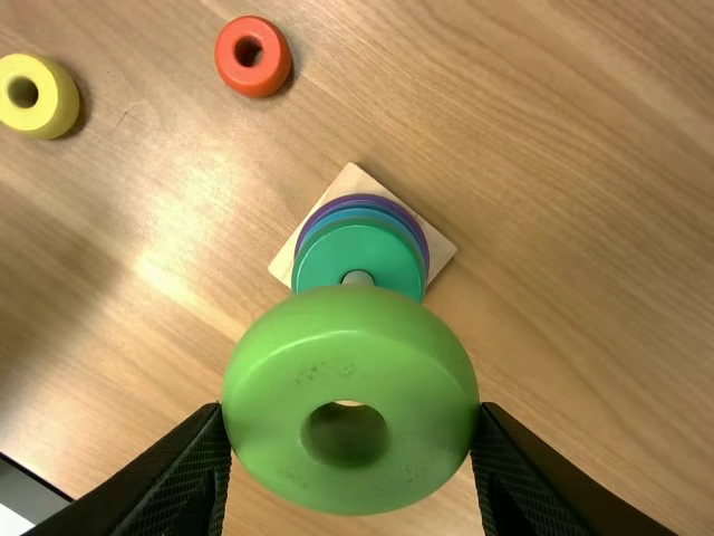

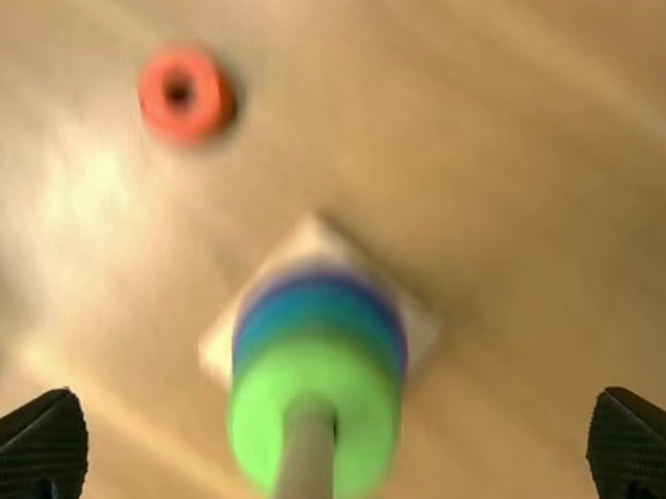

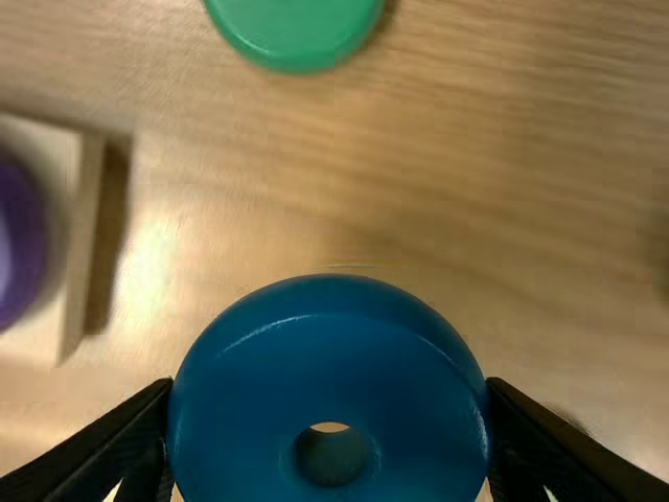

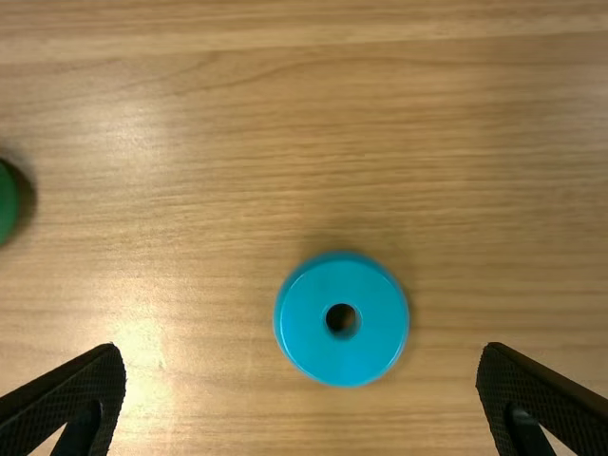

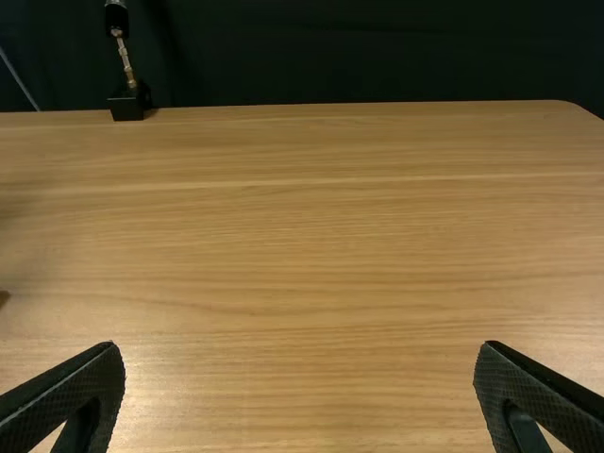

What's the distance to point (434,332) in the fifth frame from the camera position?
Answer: approx. 25.9 cm
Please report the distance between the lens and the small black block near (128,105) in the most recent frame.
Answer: approx. 53.9 cm
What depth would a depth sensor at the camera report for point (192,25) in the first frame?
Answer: approx. 26.2 cm
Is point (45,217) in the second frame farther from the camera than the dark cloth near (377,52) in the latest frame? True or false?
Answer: false
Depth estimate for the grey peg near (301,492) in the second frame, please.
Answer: approx. 13.6 cm
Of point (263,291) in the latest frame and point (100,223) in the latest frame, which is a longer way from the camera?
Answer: point (100,223) in the latest frame
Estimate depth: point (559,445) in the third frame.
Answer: approx. 6.1 cm
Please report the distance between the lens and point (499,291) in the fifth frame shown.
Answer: approx. 28.8 cm
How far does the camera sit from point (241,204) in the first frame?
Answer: approx. 28.0 cm
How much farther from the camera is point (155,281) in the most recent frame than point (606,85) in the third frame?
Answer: 15.0 cm
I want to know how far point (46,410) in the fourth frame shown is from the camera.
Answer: approx. 6.8 cm
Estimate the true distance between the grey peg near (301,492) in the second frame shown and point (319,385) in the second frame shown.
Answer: approx. 4.5 cm
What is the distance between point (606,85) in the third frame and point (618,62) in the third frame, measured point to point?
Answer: approx. 0.8 cm
